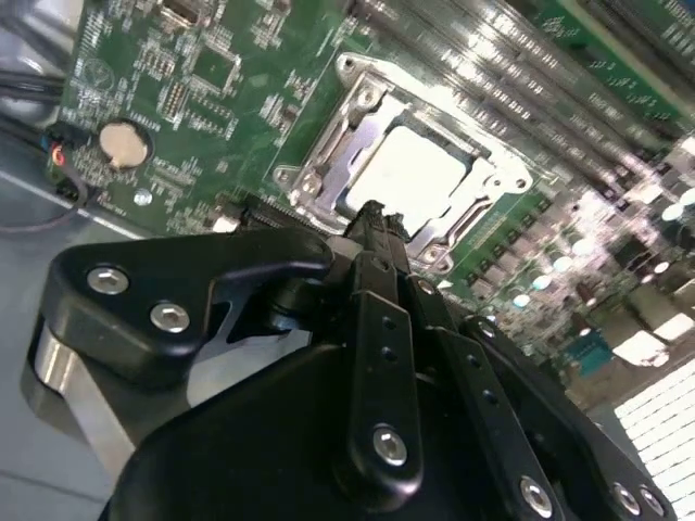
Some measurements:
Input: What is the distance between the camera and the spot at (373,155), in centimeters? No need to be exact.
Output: 18 cm
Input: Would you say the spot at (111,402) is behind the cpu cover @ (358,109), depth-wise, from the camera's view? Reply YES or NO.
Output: NO
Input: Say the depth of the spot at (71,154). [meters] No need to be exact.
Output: 0.19 m
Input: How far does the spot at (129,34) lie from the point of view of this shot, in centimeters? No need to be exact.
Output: 17 cm
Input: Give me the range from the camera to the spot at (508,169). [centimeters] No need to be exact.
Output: 19 cm
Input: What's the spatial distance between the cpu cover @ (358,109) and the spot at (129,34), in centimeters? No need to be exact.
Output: 9 cm
